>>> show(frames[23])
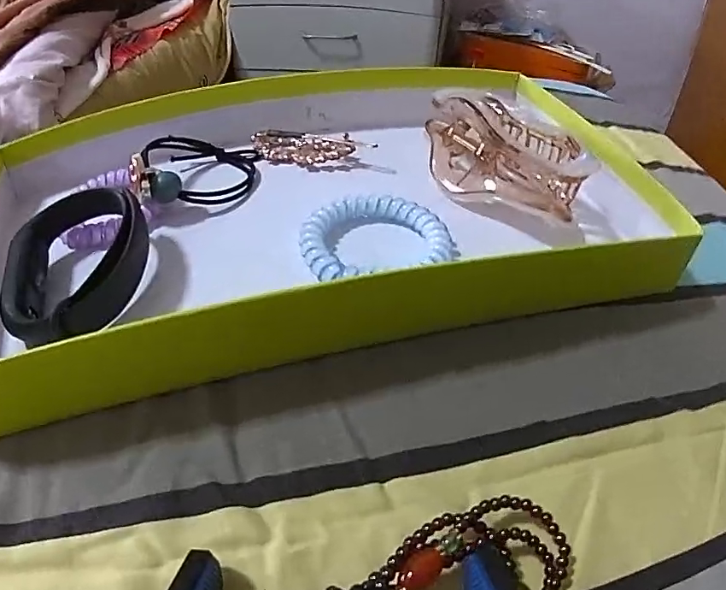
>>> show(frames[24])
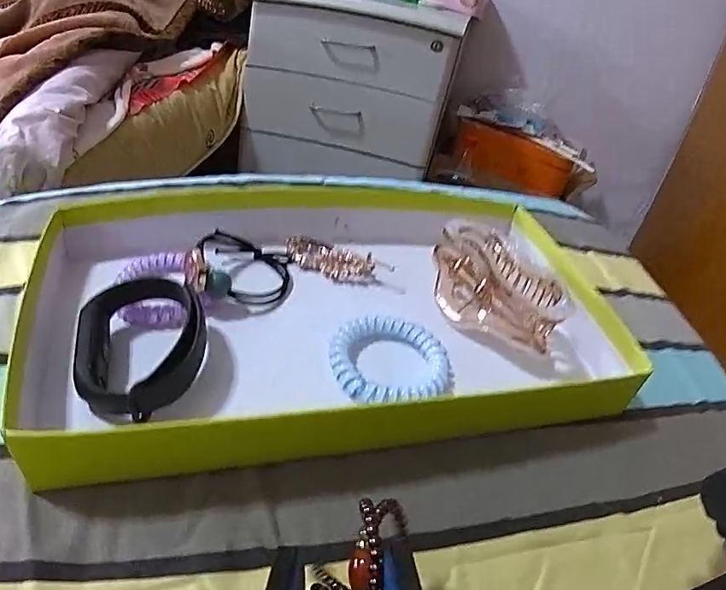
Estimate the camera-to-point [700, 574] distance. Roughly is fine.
approximately 18cm

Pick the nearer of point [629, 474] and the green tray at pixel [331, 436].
the green tray at pixel [331, 436]

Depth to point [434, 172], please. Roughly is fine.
approximately 114cm

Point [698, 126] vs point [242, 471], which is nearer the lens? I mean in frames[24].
point [242, 471]

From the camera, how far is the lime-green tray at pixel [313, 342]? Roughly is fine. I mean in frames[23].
approximately 15cm

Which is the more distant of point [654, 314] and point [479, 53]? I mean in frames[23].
point [479, 53]

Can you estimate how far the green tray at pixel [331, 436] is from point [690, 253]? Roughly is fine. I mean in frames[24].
approximately 112cm

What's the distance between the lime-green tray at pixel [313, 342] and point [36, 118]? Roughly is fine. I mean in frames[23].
approximately 57cm

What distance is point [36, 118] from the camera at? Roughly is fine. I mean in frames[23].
approximately 51cm

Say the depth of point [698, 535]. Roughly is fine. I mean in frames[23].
approximately 12cm

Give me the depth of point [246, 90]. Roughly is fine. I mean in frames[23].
approximately 24cm

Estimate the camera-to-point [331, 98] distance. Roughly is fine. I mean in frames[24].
approximately 97cm

